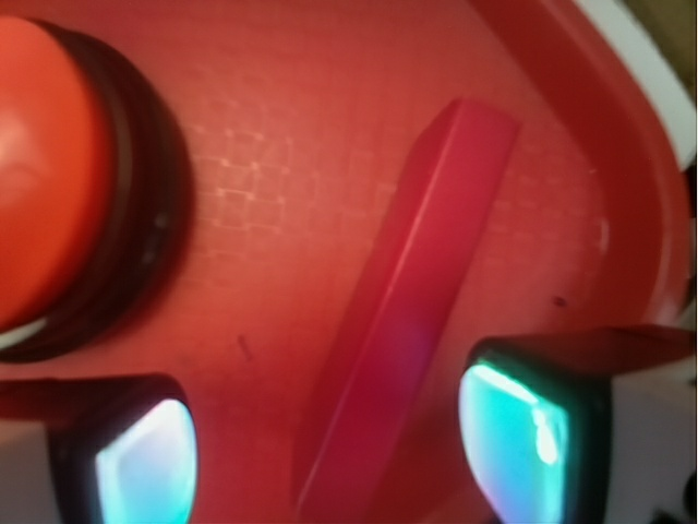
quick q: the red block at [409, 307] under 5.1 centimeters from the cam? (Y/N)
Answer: N
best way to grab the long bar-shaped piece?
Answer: Pinch it across its narrow width near the middle so it doesn't tip or swing.
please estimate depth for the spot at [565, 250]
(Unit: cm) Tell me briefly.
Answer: 10.4 centimeters or so.
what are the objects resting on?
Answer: A red tray-like surface with a raised rim and a faint woven texture.
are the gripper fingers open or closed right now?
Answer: They're open, with a wide gap between the two tips.
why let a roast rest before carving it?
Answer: Resting lets the juices settle back into the meat so less runs out when you cut it.
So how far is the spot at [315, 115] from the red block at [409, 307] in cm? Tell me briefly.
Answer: Somewhere around 6.0 centimeters.
